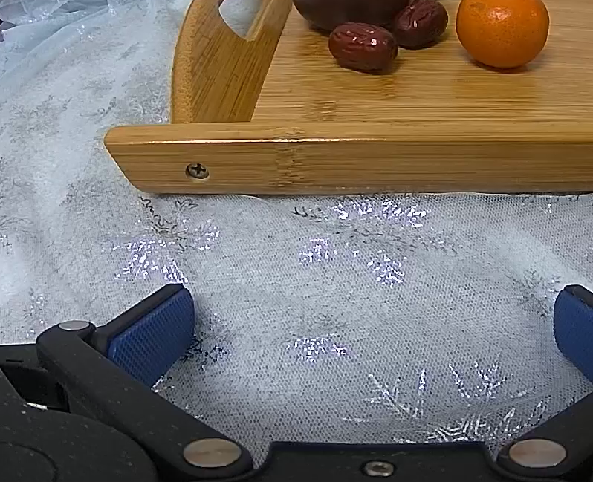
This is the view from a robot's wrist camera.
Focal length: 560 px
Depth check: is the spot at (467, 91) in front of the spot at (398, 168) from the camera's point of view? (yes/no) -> no
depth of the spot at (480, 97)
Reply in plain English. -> Close to 21.4 cm.
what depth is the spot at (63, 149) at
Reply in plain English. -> It's about 22.9 cm away.
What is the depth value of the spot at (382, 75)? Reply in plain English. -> I'd estimate 23.3 cm.
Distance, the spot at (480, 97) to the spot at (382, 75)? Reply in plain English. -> About 4.5 cm, straight-line.
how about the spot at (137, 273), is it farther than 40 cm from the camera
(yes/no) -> no
